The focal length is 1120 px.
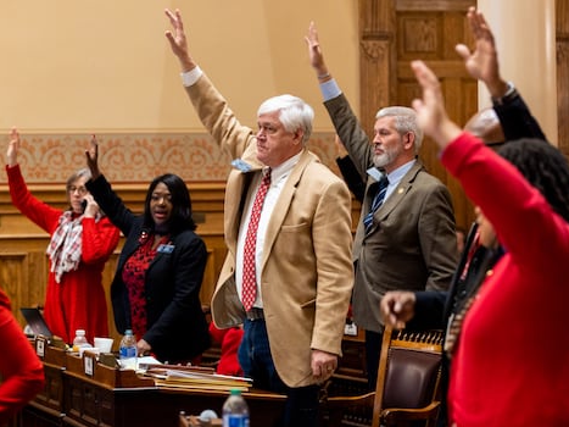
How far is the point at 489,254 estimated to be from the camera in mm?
2582

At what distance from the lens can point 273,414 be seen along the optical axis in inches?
157

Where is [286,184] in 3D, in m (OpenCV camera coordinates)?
(0.01, -0.11, 4.17)

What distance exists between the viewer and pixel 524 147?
2274 mm

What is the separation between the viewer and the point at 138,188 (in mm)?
7159

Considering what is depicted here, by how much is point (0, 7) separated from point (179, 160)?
1.49 m

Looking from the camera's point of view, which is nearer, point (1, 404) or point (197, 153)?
point (1, 404)

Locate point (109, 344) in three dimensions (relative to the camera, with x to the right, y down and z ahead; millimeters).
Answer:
(-762, 569, 4827)

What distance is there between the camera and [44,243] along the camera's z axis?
7.03m

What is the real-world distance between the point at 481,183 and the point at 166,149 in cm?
538

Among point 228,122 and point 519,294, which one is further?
point 228,122

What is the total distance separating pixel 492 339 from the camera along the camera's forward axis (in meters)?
2.19

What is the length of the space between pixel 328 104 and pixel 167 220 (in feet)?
3.57

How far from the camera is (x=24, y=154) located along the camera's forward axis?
7.07 metres

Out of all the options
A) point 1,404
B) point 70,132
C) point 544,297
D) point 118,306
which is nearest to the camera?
point 544,297

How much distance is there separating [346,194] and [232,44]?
3395 millimetres

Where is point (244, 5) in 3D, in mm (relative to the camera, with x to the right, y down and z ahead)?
(-265, -1371, 7368)

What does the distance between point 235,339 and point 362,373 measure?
755 millimetres

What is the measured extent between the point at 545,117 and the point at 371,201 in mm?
804

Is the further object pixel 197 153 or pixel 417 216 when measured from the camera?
pixel 197 153

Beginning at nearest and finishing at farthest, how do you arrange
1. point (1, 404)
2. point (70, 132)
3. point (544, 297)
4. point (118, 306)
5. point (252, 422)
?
point (544, 297)
point (1, 404)
point (252, 422)
point (118, 306)
point (70, 132)

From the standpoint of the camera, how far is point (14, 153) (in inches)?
242

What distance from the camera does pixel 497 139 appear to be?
297 centimetres
